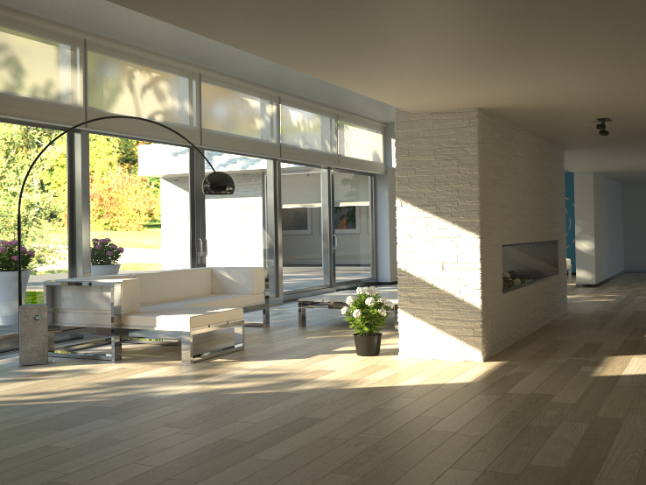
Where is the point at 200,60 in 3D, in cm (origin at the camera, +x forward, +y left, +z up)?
(914, 144, 213)

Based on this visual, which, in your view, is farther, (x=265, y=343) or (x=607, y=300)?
(x=607, y=300)

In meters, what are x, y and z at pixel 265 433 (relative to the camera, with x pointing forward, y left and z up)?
(4.00, 0.29, -0.97)

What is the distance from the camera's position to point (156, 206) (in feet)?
29.0

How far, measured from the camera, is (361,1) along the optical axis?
312 cm

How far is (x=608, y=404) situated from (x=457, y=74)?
2123 mm

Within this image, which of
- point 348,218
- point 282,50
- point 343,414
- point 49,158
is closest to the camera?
point 282,50

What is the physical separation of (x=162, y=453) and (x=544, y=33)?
2.69m

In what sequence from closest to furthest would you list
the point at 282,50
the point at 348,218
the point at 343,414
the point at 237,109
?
the point at 282,50 < the point at 343,414 < the point at 237,109 < the point at 348,218

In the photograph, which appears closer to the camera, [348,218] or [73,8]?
[73,8]

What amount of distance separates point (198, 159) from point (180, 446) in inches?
238

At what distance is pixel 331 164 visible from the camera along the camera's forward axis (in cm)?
1258

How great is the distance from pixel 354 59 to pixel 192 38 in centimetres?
434

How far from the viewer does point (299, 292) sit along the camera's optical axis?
38.9 ft

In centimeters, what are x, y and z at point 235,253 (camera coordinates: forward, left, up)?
(1023, 114, -14)

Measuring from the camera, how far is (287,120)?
11.3 metres

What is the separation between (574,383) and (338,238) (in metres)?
8.51

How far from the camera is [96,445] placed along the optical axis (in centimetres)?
389

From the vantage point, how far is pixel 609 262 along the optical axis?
14.6m

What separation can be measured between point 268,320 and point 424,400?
4.11m

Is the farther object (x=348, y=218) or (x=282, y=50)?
(x=348, y=218)

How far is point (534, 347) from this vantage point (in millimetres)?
6538

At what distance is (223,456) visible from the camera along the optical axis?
3.62 m
